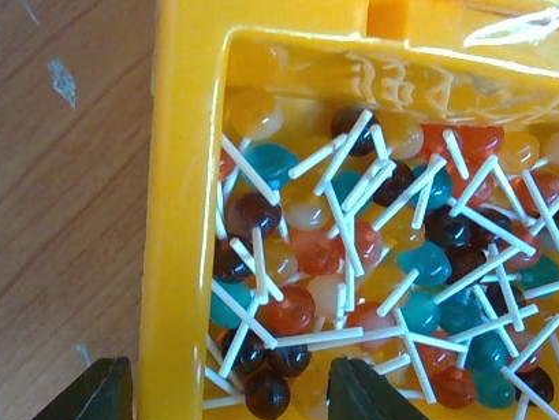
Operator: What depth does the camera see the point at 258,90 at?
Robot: That's 14.0 centimeters.
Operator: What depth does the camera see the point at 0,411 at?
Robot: That's 14.8 centimeters.
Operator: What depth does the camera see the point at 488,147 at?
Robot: That's 15.8 centimeters.
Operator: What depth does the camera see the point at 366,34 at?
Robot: That's 8.7 centimeters.
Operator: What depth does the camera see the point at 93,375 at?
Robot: That's 8.1 centimeters.
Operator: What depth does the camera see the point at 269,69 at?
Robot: That's 11.0 centimeters.
